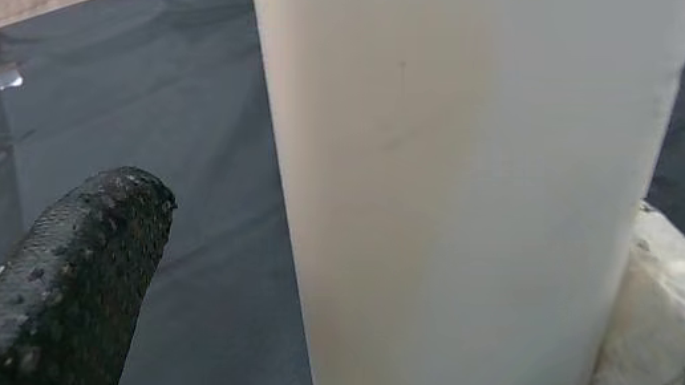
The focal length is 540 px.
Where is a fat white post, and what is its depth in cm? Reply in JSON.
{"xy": [463, 121], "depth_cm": 5.9}
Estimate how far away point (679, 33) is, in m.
0.053
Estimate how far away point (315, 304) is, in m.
0.082
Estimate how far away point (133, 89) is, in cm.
41.4
